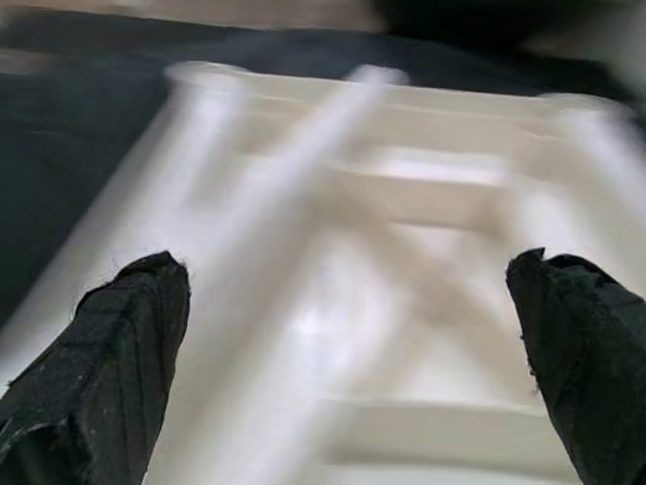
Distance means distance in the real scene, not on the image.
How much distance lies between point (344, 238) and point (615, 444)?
0.772ft

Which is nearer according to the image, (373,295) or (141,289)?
(141,289)

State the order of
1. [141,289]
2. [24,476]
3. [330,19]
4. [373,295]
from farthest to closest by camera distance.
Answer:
[330,19]
[373,295]
[141,289]
[24,476]

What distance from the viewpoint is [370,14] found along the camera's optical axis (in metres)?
0.78

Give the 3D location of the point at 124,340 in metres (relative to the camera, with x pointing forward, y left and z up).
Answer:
(0.071, 0.028, -0.014)

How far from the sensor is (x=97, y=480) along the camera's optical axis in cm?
6.4

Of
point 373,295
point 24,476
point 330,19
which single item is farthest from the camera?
point 330,19

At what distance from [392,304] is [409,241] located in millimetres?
51

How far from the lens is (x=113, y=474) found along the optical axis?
0.07 m

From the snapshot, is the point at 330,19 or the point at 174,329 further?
the point at 330,19

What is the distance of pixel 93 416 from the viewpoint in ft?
0.20

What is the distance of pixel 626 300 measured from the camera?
7.8 cm

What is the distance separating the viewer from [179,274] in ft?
0.32

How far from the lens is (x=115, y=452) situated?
69mm

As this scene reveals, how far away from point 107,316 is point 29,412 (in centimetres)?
1.8

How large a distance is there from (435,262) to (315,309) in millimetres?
79

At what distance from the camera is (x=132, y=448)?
0.07 meters

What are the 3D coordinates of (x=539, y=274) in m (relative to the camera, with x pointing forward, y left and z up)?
(0.091, -0.039, -0.006)

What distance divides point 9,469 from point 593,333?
7.9 cm

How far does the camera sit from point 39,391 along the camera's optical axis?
0.06 metres

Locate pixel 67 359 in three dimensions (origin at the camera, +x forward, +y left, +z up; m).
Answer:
(0.066, 0.034, -0.016)

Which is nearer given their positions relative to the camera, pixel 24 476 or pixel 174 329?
pixel 24 476

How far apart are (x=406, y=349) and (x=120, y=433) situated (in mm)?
194
